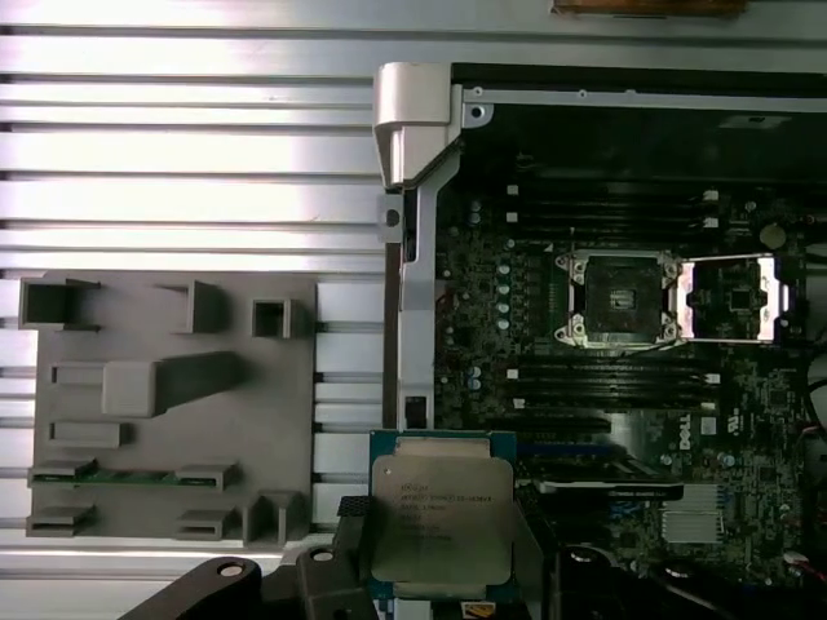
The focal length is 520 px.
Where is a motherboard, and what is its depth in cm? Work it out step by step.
Location: (578, 345)
Edges: (615, 555), (630, 185)
Size in pixels = sqrt((630 - 615)^2 + (555 - 185)^2) = 370 px
Physical size ≈ 28.1 cm
Distance from the camera = focal length * physical size / size in pixels = 520 * 28.1 / 370 = 39.5 cm
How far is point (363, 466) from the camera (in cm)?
40.5
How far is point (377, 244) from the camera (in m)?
0.412
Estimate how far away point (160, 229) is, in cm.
41.3
